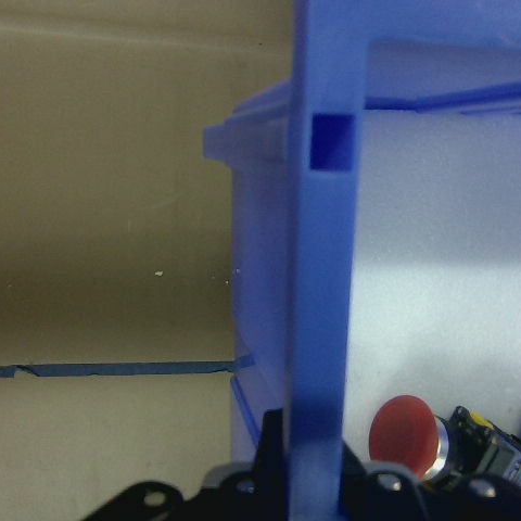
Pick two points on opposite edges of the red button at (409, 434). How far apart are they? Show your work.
True span ≈ 3.0 cm
Endpoints: (372, 420), (439, 446)
Apparent span = √((439 - 372)² + (446 - 420)²) = 72 px
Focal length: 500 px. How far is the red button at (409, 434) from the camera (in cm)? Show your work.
Distance = focal length × true span / apparent span = 500 × 3.0 / 72 = 20.8 cm
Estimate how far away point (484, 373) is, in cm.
24.1
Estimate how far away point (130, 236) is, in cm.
35.6
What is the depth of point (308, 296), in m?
0.098
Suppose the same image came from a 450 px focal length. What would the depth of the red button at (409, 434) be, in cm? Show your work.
Distance = focal length × true span / apparent span = 450 × 3.0 / 72 = 18.8 cm
